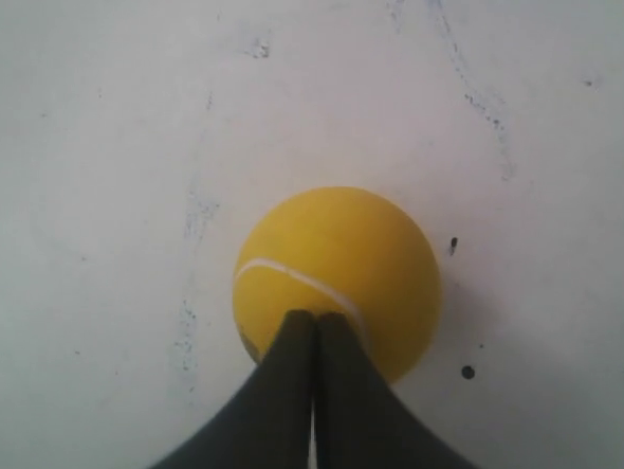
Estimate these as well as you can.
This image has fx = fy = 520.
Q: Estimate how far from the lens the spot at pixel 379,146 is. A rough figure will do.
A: 0.18 m.
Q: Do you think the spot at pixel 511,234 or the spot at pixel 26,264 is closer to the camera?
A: The spot at pixel 511,234.
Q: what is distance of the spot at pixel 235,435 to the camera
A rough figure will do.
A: 0.07 m.
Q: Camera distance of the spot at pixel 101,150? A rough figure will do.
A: 0.19 m.
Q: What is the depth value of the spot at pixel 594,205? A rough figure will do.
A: 0.17 m.
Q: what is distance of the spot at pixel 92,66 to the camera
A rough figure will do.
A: 0.19 m.
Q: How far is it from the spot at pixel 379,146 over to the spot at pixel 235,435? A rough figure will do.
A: 0.12 m.
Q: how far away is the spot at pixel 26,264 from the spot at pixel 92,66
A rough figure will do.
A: 0.08 m.
